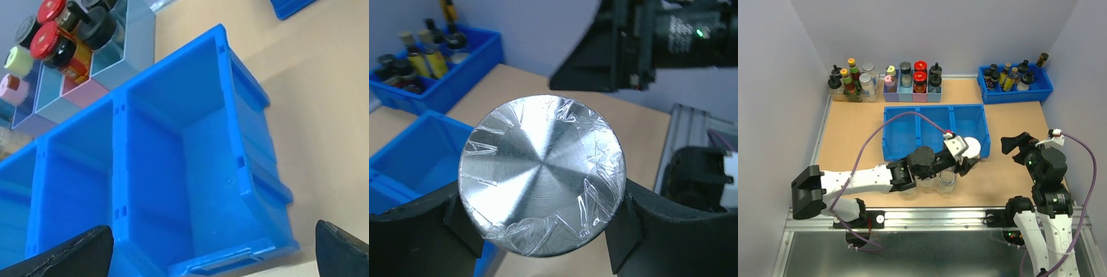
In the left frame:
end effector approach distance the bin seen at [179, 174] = 23 cm
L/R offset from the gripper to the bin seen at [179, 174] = 5 cm left
